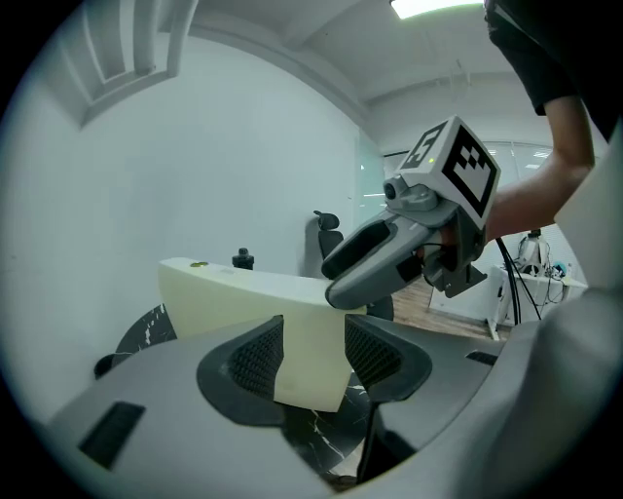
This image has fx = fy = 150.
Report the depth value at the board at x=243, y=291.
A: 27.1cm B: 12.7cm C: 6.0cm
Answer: B: 12.7cm
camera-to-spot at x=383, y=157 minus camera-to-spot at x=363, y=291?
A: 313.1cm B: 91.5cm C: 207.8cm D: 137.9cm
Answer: C: 207.8cm
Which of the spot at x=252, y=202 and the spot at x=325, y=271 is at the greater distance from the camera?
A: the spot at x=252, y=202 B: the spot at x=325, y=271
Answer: A: the spot at x=252, y=202
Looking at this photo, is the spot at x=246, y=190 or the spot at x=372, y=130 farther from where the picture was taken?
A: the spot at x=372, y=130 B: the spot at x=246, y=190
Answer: A: the spot at x=372, y=130
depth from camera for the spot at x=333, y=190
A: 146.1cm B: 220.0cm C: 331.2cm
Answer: A: 146.1cm
